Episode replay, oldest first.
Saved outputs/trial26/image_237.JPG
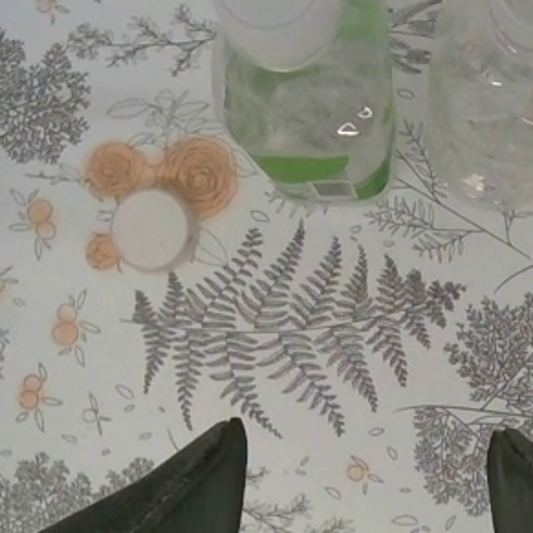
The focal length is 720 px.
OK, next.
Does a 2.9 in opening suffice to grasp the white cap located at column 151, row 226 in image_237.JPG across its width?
Yes
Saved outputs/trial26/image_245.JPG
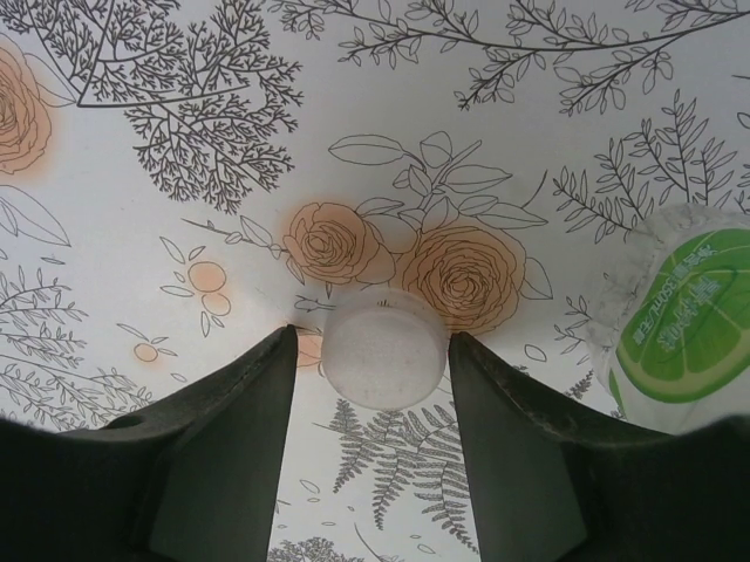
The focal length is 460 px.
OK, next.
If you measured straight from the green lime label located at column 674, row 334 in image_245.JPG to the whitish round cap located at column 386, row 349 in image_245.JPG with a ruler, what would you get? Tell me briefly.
approx 2.9 in
